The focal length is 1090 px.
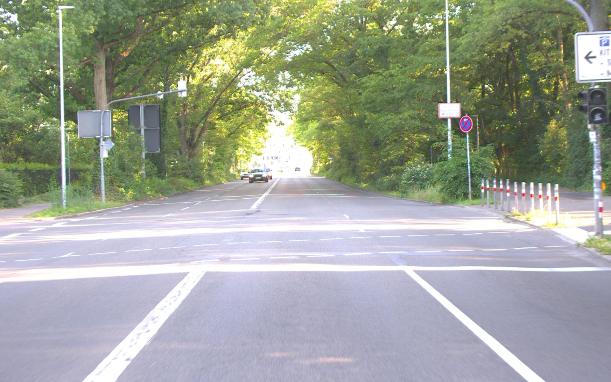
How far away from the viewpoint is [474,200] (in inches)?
1586

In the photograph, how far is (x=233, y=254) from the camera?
19161 millimetres

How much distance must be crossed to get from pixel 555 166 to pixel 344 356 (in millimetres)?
51812

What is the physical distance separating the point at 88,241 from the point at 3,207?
20.8m

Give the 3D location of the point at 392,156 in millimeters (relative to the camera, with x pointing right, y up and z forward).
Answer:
(5127, 1741, 62803)

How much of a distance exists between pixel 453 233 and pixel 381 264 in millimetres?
7519

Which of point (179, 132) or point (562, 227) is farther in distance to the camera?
point (179, 132)

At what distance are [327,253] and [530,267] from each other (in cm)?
374

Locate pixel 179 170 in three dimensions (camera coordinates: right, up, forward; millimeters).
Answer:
(-8659, 1123, 75876)

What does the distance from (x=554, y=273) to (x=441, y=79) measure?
4236 centimetres

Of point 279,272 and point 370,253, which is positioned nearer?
point 279,272

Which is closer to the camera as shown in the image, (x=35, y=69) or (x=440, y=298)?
(x=440, y=298)

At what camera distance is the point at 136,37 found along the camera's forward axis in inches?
2110

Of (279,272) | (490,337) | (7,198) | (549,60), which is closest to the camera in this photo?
(490,337)

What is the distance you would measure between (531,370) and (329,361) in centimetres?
157

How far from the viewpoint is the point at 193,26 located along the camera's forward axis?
191 feet

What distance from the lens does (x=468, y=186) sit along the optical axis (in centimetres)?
4122

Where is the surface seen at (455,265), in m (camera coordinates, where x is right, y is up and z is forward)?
(2.42, -1.24, 17.31)

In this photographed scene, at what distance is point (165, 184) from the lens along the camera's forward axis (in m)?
66.0

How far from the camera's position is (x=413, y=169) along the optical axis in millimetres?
58193

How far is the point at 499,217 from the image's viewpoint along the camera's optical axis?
1233 inches

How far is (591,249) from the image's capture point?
65.5ft

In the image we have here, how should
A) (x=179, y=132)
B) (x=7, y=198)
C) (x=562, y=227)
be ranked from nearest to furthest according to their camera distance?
(x=562, y=227)
(x=7, y=198)
(x=179, y=132)
